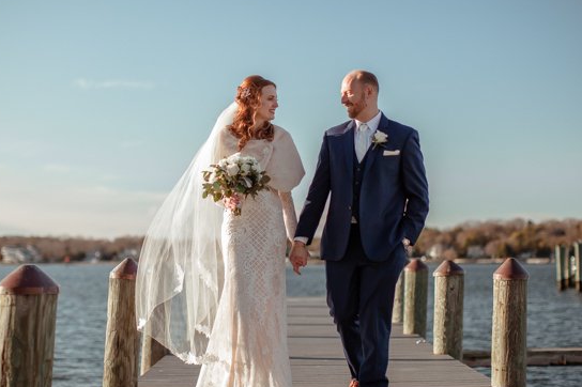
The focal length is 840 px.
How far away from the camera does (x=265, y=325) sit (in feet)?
20.0

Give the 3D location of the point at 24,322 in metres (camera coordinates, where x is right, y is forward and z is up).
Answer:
(-1.41, 4.41, -0.68)

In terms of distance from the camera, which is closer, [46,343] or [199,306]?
[46,343]

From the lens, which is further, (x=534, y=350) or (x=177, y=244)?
(x=534, y=350)

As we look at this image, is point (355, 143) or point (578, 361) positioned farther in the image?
point (578, 361)

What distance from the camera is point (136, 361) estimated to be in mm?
7224

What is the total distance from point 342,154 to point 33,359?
2779mm

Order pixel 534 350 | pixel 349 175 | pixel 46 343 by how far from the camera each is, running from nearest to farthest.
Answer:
pixel 46 343 < pixel 349 175 < pixel 534 350

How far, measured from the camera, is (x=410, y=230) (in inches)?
240

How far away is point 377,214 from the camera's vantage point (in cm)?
605

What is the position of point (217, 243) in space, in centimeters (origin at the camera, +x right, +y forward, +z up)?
(-58, 667, -39)

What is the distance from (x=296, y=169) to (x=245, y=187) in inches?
18.8

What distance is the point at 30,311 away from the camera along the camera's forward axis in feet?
14.5

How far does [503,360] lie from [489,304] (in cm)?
4354

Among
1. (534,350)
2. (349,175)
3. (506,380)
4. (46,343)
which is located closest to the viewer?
(46,343)

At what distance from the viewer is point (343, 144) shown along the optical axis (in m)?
6.28

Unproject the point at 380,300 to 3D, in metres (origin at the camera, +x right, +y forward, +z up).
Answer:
(0.65, 6.12, -0.78)

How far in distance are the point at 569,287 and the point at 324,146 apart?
2728 inches

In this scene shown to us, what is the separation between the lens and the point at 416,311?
40.6 feet

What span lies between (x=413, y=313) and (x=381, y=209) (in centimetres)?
665

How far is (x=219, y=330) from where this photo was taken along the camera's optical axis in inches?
246

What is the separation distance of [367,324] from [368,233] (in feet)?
2.20

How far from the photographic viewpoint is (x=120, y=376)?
7082 millimetres
